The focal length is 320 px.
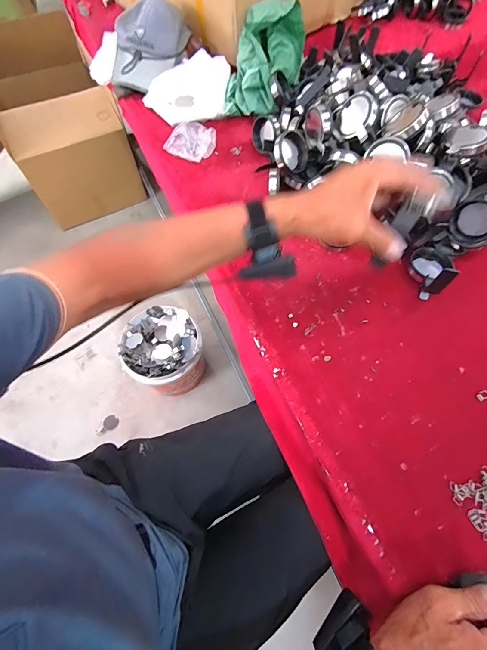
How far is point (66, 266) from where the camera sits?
0.304m

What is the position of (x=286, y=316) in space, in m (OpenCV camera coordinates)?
(0.070, -0.014, 0.528)

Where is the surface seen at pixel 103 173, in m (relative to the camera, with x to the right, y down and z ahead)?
(-0.570, -0.615, 1.321)

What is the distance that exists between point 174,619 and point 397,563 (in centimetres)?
28.5

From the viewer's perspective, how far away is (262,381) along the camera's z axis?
500 mm

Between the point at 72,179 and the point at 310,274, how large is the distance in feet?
3.913

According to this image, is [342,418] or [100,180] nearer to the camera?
[342,418]

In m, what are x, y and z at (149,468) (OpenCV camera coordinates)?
(-0.141, 0.216, 0.491)

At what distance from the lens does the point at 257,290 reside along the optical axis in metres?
0.542

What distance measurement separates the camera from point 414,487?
0.413 metres

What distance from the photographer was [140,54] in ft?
2.532

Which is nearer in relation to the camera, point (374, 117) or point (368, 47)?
point (374, 117)

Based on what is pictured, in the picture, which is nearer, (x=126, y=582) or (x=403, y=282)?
(x=126, y=582)

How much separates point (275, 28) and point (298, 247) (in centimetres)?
53.4

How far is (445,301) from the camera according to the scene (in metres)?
0.533

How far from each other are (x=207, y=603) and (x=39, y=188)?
4.762 feet

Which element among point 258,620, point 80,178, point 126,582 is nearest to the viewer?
point 126,582

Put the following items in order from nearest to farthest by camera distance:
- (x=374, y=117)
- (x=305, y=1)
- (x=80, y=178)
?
(x=374, y=117) < (x=305, y=1) < (x=80, y=178)

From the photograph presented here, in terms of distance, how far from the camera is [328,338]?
0.508m

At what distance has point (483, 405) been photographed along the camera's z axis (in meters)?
0.454

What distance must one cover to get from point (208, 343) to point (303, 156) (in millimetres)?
823

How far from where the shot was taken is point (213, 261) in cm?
36.0

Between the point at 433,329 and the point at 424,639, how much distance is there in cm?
37.5
